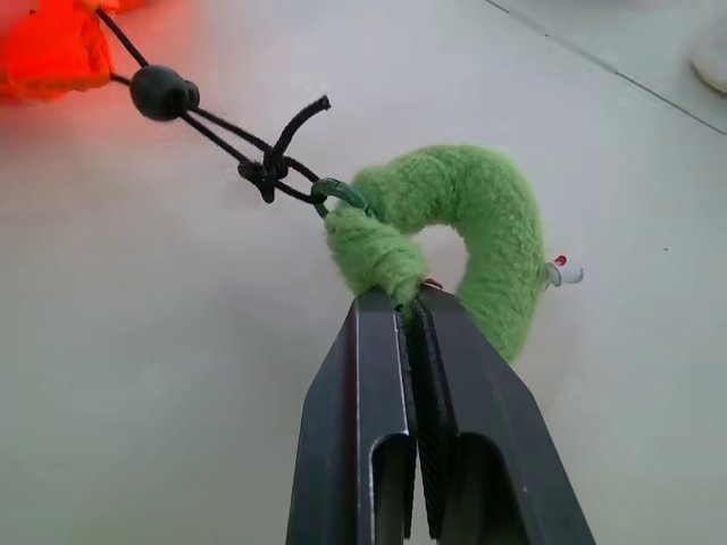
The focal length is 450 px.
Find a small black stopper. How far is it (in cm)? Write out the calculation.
Position in the image: (163, 95)
Endpoints: (148, 117), (176, 73)
Span in the image = √((176 − 148)² + (117 − 73)²) = 52 px
Physical span ≈ 1.7 cm
Distance from the camera = focal length × physical span / span in the image = 450 × 1.7 / 52 = 14.7 cm
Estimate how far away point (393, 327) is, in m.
0.074
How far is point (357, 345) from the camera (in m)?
0.069
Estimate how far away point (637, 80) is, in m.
0.241
